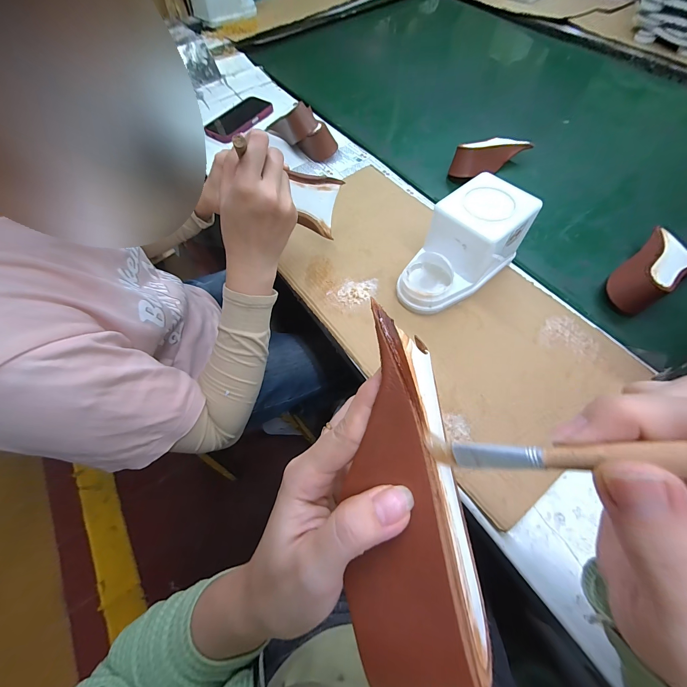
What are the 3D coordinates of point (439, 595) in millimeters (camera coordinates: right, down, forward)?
(40, 105, 125)

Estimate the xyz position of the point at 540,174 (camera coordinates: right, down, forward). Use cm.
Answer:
(39.2, -33.7, 60.0)

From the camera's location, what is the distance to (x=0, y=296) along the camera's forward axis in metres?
0.199

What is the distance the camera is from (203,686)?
0.636 feet

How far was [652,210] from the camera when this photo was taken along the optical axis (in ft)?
1.789

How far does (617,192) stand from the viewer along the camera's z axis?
570 millimetres

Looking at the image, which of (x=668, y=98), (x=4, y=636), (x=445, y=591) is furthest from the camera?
(x=4, y=636)

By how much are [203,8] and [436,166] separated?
849 mm

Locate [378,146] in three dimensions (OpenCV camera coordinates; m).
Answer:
(0.076, -0.425, 0.650)

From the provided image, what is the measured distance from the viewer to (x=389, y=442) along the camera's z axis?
14.1cm

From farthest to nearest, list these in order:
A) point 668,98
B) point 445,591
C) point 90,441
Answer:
point 668,98
point 90,441
point 445,591

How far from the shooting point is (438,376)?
390 millimetres

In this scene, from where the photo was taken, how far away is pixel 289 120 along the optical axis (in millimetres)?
571

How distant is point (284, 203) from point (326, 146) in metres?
0.435

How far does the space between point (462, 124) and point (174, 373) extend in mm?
792

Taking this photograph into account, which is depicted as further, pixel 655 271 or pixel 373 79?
pixel 373 79

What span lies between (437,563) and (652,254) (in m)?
0.561

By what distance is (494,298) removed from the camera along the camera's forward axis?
44.0 cm

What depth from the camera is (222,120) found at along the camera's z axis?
26.81 inches

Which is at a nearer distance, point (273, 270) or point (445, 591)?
point (445, 591)

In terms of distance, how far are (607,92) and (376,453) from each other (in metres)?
1.296

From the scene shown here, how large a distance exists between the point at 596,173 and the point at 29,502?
187.9 centimetres

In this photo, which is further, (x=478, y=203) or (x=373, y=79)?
(x=373, y=79)
